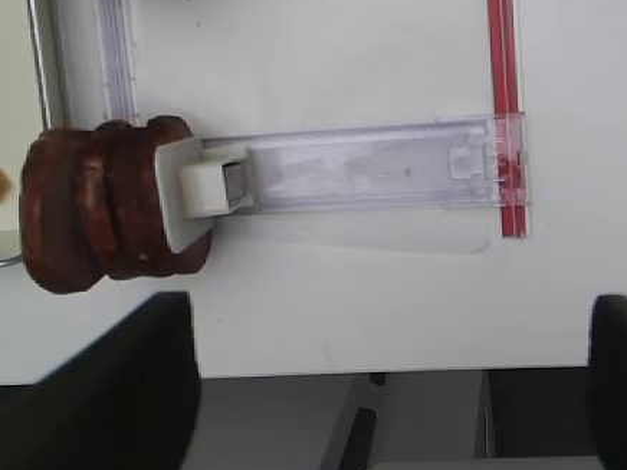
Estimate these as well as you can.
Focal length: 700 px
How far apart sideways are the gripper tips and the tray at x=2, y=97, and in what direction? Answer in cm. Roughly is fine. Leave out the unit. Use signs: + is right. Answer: -17
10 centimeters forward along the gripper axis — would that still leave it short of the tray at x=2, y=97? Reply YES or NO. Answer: YES
